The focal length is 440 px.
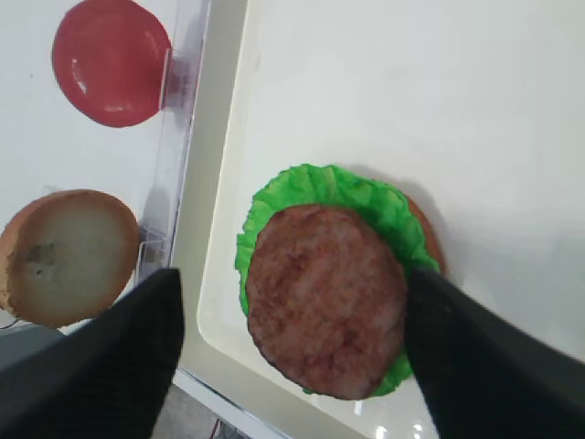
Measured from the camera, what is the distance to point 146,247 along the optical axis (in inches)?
12.80

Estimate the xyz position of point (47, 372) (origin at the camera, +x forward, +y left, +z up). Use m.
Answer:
(0.070, 0.038, -0.026)

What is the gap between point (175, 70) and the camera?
291 mm

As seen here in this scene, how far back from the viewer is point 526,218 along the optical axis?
0.655 ft

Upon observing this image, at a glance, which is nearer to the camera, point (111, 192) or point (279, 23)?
point (279, 23)

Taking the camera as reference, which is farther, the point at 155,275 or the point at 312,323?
the point at 312,323

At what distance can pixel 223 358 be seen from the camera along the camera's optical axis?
0.30 m

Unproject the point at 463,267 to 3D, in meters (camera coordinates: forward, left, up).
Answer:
(0.215, -0.081, -0.030)

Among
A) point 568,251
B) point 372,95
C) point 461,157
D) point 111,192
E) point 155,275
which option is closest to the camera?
point 155,275

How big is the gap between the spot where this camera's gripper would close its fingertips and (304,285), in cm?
8.4

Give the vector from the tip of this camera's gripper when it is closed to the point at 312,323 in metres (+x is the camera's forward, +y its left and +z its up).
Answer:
(0.080, -0.008, -0.028)

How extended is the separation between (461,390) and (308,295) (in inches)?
4.68

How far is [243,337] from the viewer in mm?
296

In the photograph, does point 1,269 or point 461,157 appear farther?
point 1,269

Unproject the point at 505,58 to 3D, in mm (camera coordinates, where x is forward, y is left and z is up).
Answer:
(202, -94, 66)

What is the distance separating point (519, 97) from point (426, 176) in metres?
0.05

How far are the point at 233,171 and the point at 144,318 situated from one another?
20.7 cm

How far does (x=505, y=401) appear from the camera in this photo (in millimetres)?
70

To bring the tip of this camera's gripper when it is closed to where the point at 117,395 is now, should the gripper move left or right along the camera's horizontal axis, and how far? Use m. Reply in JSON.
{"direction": "left", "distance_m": 0.031}

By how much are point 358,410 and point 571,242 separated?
140mm

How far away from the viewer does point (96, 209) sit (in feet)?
0.99

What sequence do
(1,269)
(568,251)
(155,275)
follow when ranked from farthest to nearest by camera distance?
(1,269), (568,251), (155,275)

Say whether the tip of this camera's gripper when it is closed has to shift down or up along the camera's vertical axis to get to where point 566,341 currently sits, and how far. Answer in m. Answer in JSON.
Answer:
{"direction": "down", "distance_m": 0.033}

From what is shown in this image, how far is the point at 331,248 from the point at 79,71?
181 millimetres

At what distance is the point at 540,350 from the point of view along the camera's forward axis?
3.10 inches

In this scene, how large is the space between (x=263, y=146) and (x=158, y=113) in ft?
0.34

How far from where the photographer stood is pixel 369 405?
0.24 metres
